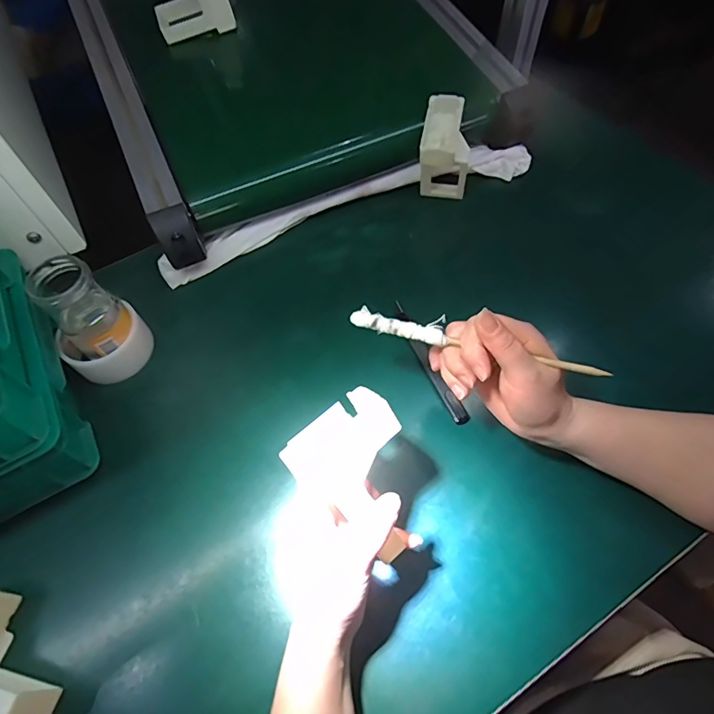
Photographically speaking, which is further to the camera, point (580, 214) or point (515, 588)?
point (580, 214)

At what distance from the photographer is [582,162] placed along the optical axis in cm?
66.7

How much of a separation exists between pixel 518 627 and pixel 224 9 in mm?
765

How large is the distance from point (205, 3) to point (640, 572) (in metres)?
0.78

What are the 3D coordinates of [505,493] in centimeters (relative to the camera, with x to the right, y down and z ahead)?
(13.3, 12.2, 41.0)

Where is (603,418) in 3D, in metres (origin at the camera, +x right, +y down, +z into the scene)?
(0.193, 0.048, 0.359)

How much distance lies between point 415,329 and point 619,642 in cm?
35.9

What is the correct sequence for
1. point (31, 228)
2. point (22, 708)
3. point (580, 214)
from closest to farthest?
1. point (22, 708)
2. point (31, 228)
3. point (580, 214)

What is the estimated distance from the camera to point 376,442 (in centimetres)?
32.2

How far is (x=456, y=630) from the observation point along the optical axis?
1.177 ft

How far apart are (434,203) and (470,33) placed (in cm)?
22.6

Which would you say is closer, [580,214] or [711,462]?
[711,462]

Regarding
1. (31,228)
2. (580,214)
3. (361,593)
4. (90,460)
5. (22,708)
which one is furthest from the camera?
(580,214)

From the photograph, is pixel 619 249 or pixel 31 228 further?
pixel 619 249

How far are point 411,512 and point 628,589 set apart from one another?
0.578 feet

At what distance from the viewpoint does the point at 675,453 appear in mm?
363

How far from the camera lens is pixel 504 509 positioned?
0.40m

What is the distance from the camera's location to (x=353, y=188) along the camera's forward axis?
0.59 metres

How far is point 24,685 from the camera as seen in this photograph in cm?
35.5

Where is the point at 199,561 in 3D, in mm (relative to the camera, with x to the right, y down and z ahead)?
(-138, 180, 403)

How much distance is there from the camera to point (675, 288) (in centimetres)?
66.3

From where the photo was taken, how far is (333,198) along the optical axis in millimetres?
588

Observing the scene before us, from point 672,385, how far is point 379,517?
0.68 metres
